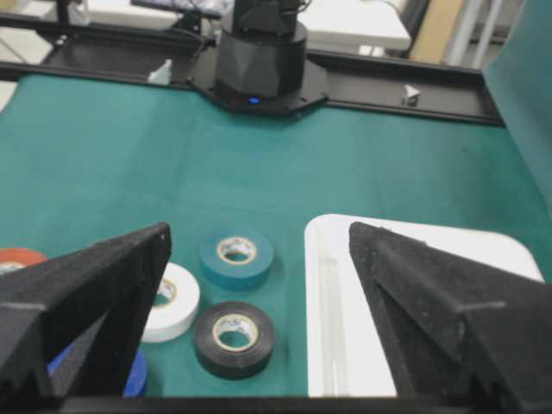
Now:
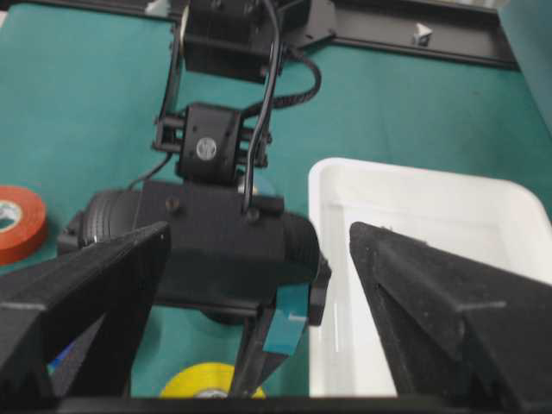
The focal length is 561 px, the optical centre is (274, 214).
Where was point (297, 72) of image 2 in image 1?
[291, 133]
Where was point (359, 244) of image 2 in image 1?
on the gripper
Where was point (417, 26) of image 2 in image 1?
[406, 87]
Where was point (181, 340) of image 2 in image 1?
[183, 396]
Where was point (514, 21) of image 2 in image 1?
[498, 81]
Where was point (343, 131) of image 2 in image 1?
[338, 189]
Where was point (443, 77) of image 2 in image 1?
[432, 135]
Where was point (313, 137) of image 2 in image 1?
[309, 195]
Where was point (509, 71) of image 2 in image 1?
[495, 127]
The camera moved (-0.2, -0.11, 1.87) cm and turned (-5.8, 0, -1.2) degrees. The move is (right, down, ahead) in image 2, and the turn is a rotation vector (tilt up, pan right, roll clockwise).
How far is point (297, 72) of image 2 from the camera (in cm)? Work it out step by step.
Match in image 1: (291, 133)
Lens distortion: small
With the camera's turn undone = (291, 133) rotated by (5.8, 0, 1.2) degrees = (294, 74)
Shift in x = 294 - 297 = -3 px, too small to triangulate
Depth by eye ~ 69.1 cm
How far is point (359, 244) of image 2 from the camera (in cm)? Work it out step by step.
Match in image 1: it moves with the camera, so can't triangulate
Depth by eye ~ 14.8 cm
